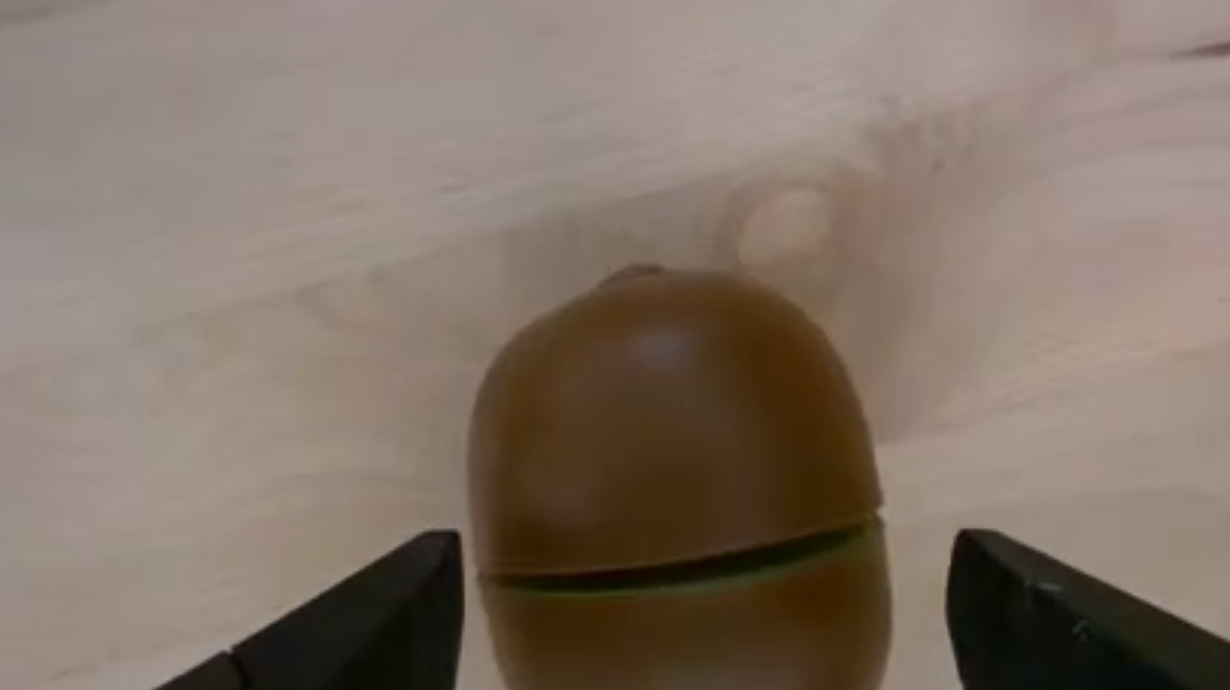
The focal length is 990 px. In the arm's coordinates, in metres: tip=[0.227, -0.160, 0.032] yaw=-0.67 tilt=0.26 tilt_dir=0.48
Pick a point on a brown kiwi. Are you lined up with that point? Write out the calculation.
Brown kiwi: at (675, 445)
Where the gripper would land: (686, 565)
Gap right in the image: about -0.002 m
Gap up in the image: about 0.014 m
Image right, in the arm's axes = (cos(yaw), sin(yaw)) = (cos(-0.67), sin(-0.67)) = (0.784, -0.621)
Image up, in the arm's axes = (-sin(yaw), cos(yaw)) = (0.621, 0.784)
Move = gap right * image right + gap up * image up = -0.002 * (0.784, -0.621) + 0.014 * (0.621, 0.784) = (0.007, 0.012) m
New position = tip + move = (0.227, -0.160) + (0.007, 0.012) = (0.234, -0.148) m
Distance to move = sqrt(0.007^2 + 0.012^2) = 0.014 m
Lined up (within 0.02 m)? 0.014 < 0.02, so yes
